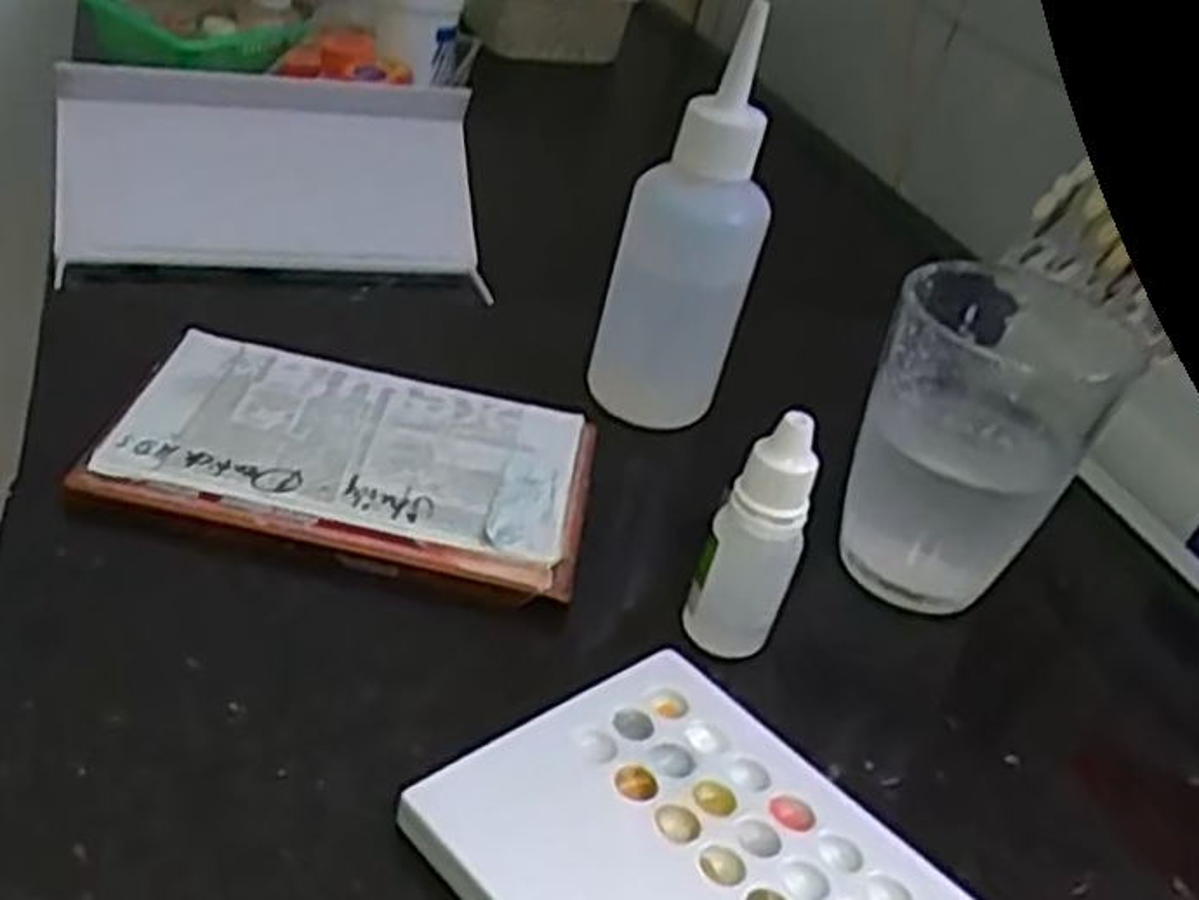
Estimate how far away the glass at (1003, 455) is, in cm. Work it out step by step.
Opposite edges: (1061, 282), (863, 589)
True size ≈ 11.2 cm
Apparent size = sqrt((1061 - 863)^2 + (589 - 282)^2) = 365 px
Focal length ≈ 1190 px
Distance from the camera = focal length * true size / apparent size = 1190 * 11.2 / 365 = 36.5 cm
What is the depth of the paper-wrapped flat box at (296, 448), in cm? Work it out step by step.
Opposite edges: (96, 441), (580, 547)
True size ≈ 16.0 cm
Apparent size = sqrt((580 - 96)^2 + (547 - 441)^2) = 495 px
Distance from the camera = focal length * true size / apparent size = 1190 * 16.0 / 495 = 38.5 cm
